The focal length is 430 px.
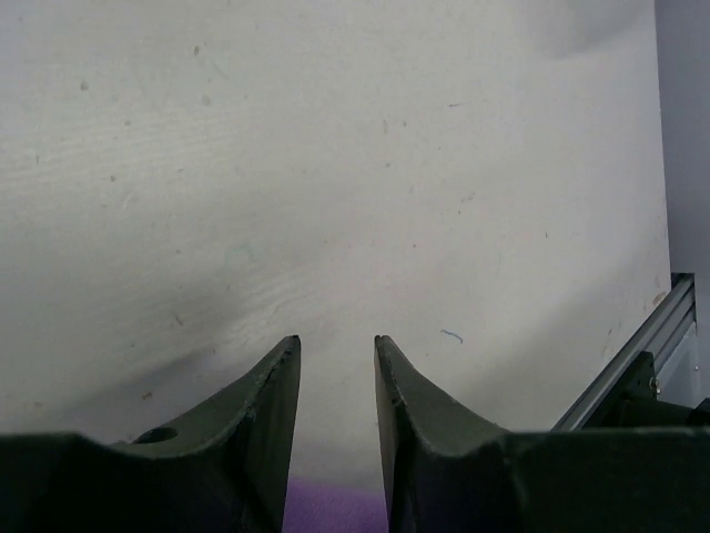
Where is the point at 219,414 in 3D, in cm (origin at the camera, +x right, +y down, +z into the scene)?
(-2.7, 2.8, 8.2)

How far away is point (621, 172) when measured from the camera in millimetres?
445

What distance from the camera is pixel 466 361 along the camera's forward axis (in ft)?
0.940

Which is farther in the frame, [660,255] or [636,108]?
[660,255]

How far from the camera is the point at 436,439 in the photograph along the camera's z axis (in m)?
0.067

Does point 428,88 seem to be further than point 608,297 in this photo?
No

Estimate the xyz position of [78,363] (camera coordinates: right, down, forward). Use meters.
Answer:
(-0.097, 0.032, 0.147)

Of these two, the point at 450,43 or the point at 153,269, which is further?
the point at 450,43

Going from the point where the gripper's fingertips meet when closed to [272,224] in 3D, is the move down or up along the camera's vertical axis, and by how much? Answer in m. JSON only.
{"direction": "up", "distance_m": 0.044}

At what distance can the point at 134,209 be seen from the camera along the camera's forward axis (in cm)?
15.6

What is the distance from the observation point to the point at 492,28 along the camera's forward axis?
29.1 centimetres

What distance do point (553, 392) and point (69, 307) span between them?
1.166 ft

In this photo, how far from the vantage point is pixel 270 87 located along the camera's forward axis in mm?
189

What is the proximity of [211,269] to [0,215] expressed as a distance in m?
0.068

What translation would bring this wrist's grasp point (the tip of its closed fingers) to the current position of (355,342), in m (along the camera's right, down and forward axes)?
(0.005, 0.013, 0.077)

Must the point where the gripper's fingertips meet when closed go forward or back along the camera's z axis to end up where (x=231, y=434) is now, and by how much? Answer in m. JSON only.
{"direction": "back", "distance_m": 0.077}

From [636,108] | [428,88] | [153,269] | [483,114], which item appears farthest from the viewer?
[636,108]

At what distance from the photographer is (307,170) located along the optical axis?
20.3 centimetres

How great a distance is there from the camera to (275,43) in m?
0.190

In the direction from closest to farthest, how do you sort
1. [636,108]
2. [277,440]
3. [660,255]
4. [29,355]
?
[277,440] → [29,355] → [636,108] → [660,255]

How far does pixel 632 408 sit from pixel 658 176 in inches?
11.17

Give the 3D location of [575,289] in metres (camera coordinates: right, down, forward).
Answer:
(0.191, 0.017, 0.385)

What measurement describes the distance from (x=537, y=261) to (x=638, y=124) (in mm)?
259

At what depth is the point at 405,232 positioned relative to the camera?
0.245 meters

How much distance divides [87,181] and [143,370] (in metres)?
0.070

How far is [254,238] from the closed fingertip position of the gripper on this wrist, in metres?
0.066

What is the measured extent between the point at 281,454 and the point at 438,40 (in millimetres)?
246
